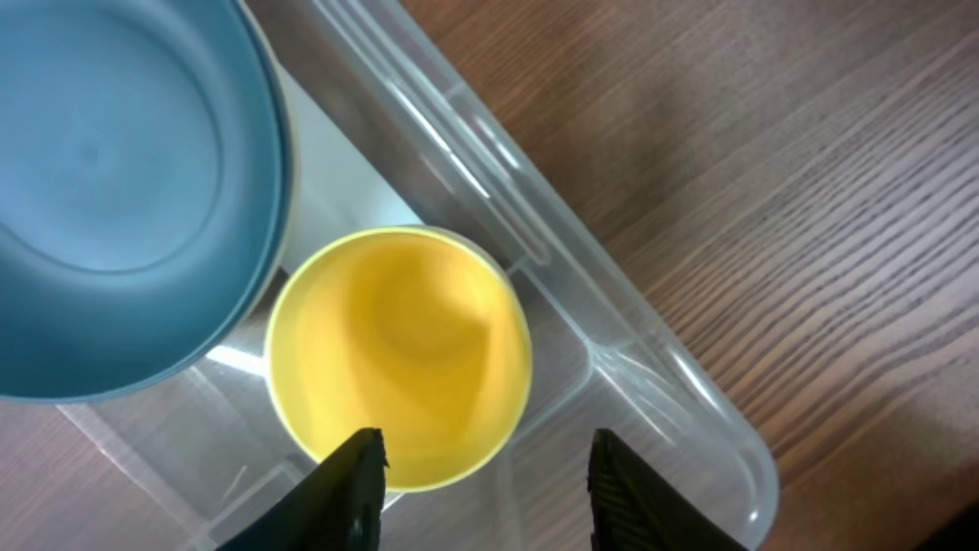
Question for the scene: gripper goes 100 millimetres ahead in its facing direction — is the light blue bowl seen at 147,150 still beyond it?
yes
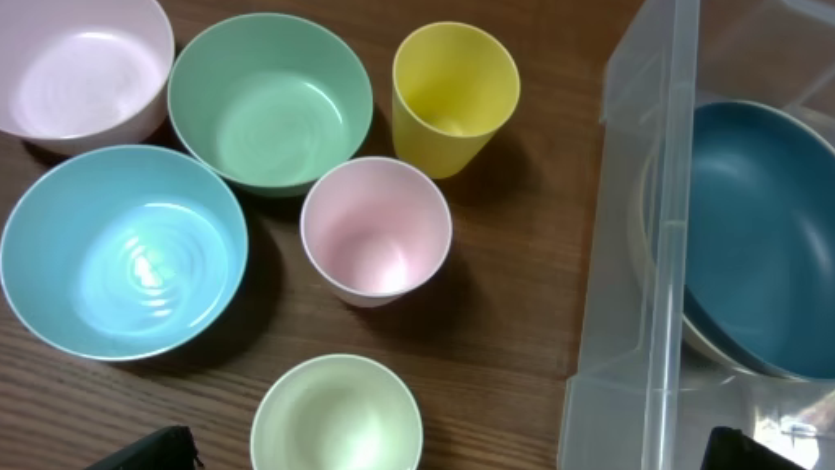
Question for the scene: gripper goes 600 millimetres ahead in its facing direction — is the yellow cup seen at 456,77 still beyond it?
no
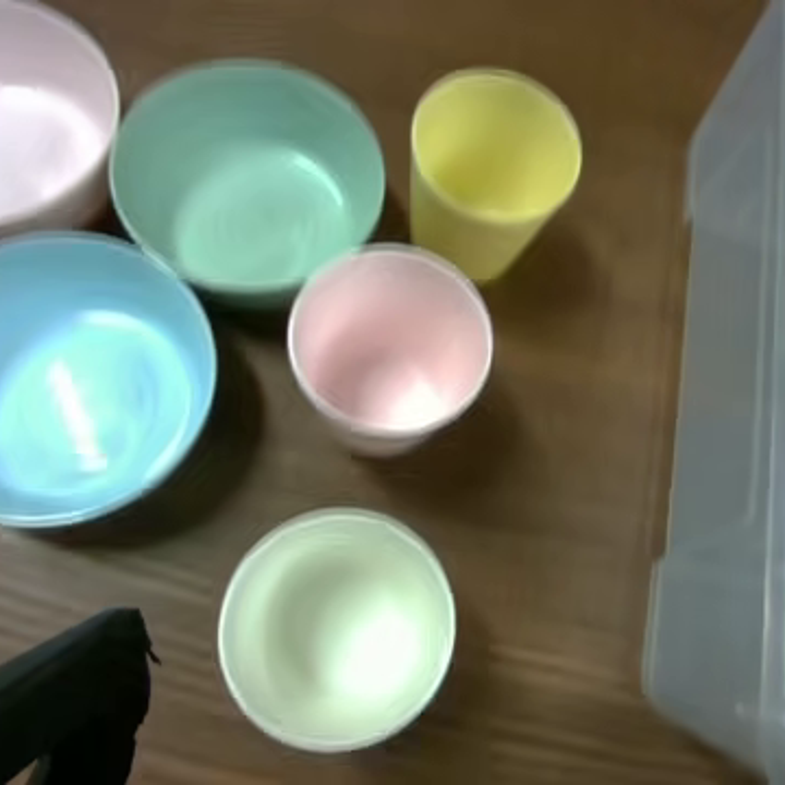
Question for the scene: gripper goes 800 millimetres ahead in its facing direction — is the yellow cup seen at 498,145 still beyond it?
no
